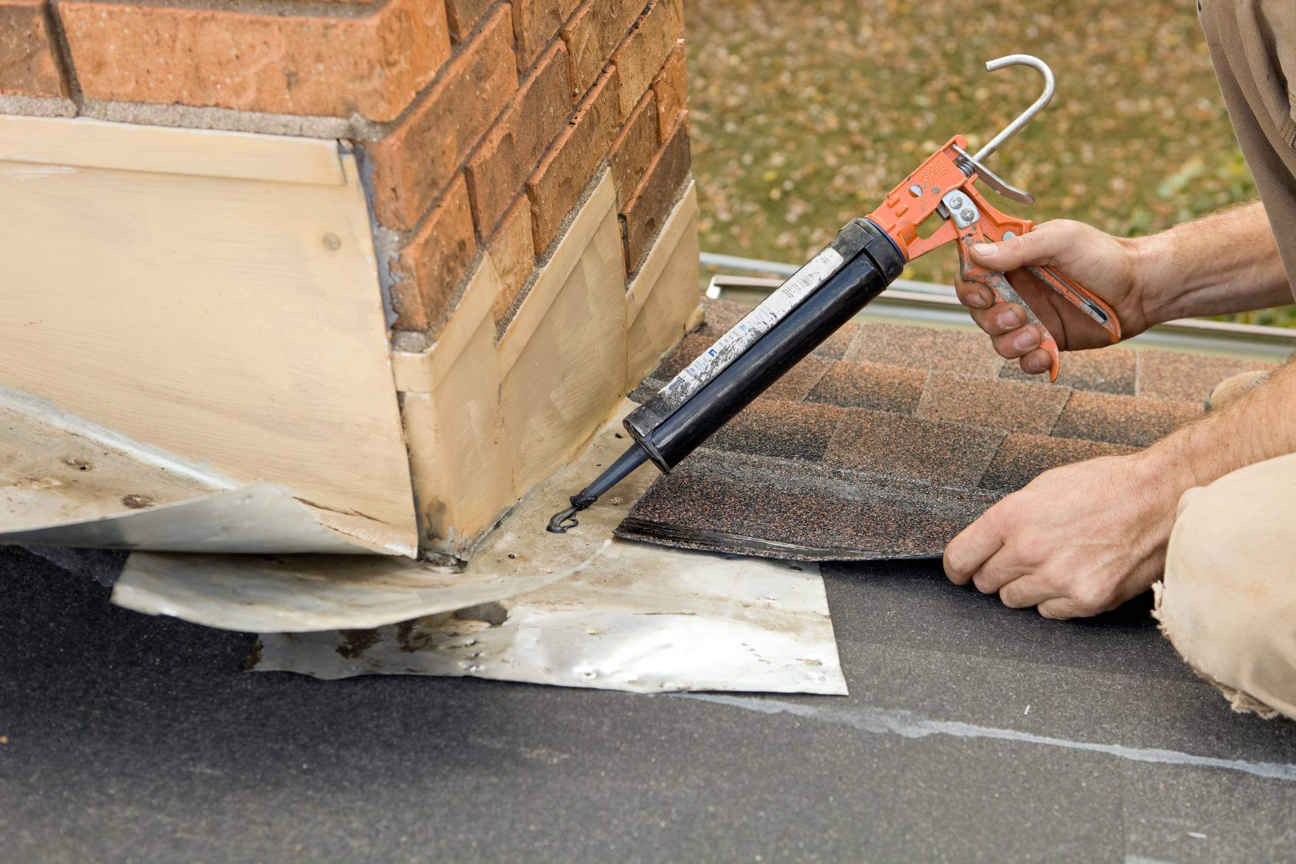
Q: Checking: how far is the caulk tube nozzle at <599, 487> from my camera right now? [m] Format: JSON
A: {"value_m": 0.958}
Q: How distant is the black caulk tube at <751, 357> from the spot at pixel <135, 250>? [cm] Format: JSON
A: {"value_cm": 32.5}
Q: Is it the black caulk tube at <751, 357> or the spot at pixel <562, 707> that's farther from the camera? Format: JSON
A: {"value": "black caulk tube at <751, 357>"}
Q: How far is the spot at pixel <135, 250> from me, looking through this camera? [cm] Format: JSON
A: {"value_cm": 84.5}
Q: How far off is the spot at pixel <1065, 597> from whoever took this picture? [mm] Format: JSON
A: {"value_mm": 892}
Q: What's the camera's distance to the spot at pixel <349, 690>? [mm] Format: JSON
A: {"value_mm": 821}
